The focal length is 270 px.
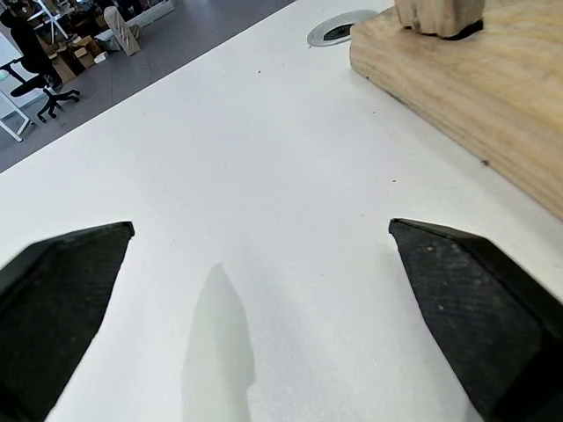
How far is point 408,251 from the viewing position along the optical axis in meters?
0.084

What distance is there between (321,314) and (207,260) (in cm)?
6.5

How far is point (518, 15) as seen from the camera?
0.446ft

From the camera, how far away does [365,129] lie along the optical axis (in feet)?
0.513

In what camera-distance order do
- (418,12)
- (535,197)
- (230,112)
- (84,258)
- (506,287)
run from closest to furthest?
1. (506,287)
2. (84,258)
3. (535,197)
4. (418,12)
5. (230,112)

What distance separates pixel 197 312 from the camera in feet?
0.382

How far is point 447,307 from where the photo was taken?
6.6cm

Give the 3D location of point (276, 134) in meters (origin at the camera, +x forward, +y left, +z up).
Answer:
(0.185, 0.004, 0.062)

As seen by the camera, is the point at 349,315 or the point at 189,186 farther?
the point at 189,186

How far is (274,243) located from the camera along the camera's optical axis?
127 millimetres

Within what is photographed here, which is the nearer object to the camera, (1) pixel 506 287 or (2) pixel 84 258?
(1) pixel 506 287

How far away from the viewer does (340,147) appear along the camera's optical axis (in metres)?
0.154

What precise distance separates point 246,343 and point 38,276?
68 millimetres

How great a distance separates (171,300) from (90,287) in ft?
0.179

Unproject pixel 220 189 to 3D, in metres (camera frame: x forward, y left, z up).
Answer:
(0.168, 0.039, 0.021)

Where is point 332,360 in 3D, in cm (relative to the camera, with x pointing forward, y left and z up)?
(8.9, -1.7, -4.6)

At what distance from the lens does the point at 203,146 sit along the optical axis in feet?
0.690

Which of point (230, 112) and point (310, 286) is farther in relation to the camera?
point (230, 112)

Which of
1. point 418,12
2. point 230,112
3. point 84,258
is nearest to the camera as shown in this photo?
point 84,258

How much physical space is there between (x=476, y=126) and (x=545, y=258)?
0.062 metres

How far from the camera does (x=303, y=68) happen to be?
0.237 meters

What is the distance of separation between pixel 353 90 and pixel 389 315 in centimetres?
15.8

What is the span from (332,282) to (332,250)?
0.050 ft
